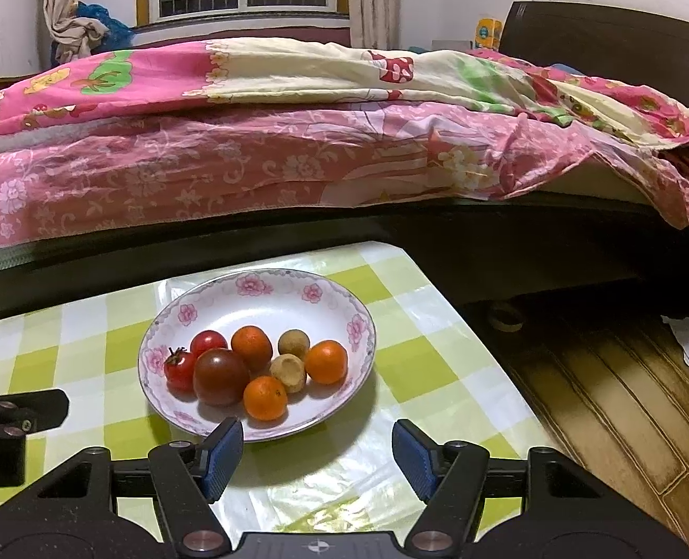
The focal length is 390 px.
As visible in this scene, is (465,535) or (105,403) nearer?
(465,535)

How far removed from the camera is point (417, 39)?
2.548 metres

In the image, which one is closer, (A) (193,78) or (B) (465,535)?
(B) (465,535)

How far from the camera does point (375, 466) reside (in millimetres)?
230

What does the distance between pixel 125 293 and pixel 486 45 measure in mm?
2461

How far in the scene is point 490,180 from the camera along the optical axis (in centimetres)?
45.3

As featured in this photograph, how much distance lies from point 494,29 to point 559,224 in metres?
2.068

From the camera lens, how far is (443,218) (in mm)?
468

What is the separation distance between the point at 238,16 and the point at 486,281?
8.828 feet

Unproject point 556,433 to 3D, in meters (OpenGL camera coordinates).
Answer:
(0.374, -0.253, -0.566)

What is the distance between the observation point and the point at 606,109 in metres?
0.758

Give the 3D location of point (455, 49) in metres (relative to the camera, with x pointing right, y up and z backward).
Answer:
(0.812, 1.694, -2.401)

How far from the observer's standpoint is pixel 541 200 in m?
0.509

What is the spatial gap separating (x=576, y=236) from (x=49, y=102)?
79.4 cm

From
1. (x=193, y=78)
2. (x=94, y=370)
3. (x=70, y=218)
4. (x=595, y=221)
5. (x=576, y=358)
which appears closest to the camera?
(x=94, y=370)

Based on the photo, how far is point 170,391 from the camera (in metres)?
0.254

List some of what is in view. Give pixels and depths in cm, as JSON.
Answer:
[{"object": "green-and-white checked tablecloth", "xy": [82, 340], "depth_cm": 31.1}, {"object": "wooden floor", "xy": [634, 409], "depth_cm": 59.3}]

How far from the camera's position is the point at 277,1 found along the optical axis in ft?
7.604
